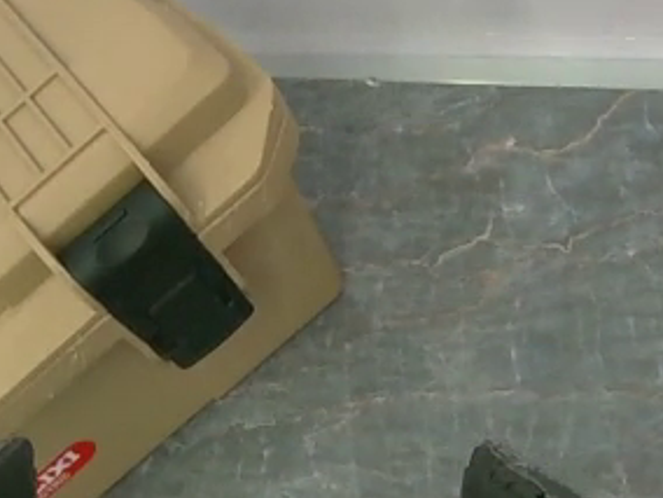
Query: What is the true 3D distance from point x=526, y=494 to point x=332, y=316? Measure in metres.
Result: 0.445 metres
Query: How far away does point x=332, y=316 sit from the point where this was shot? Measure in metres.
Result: 0.561 metres
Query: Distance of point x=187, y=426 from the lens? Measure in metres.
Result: 0.552 metres
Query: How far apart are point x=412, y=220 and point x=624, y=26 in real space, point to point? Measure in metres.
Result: 0.171 metres
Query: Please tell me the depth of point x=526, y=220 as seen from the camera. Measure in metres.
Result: 0.554 metres
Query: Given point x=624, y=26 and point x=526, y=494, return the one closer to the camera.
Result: Point x=526, y=494
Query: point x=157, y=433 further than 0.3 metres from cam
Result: Yes
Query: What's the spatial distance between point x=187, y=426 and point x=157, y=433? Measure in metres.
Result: 0.027 metres
